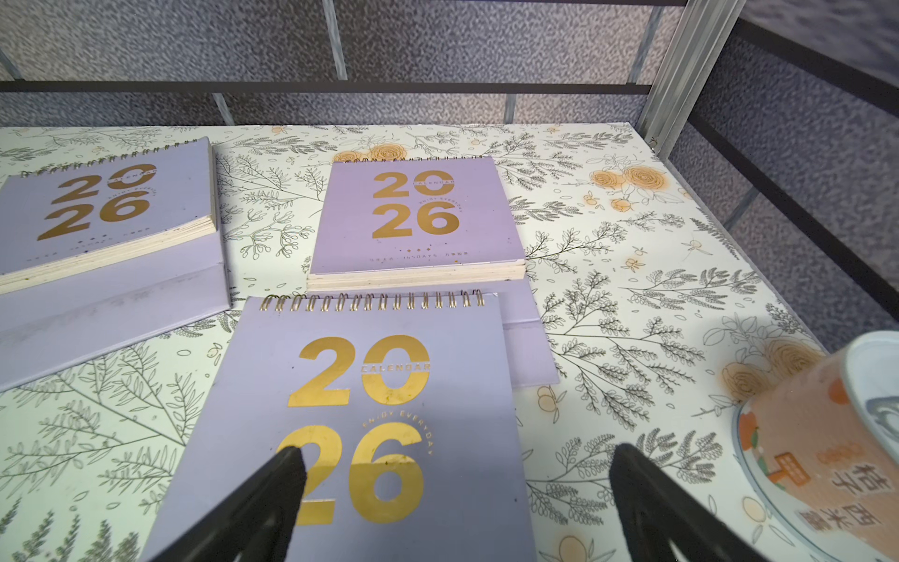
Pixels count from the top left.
Figure out the distance from the fingertips to the cover near <407, 213>.

~18.8 cm

Give me the side offset to the small cup, measured from the fingertips.

right: 15.0 cm

What is the projected distance from the fingertips to the small cup along the approach direction?

~3.0 cm

